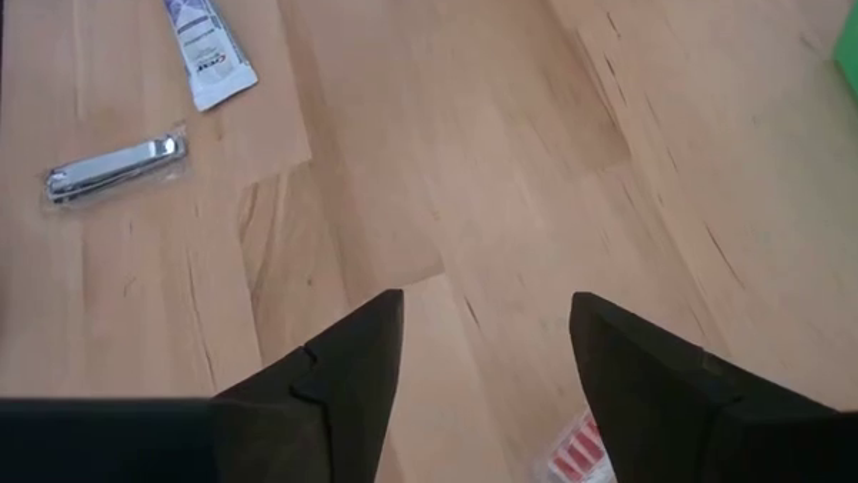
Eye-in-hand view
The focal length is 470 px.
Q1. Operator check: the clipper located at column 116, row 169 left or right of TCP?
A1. That's left.

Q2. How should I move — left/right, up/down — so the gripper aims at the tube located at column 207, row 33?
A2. The move is 147 mm to the left and 67 mm up.

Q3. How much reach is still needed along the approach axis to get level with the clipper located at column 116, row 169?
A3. Estimated 143 mm.

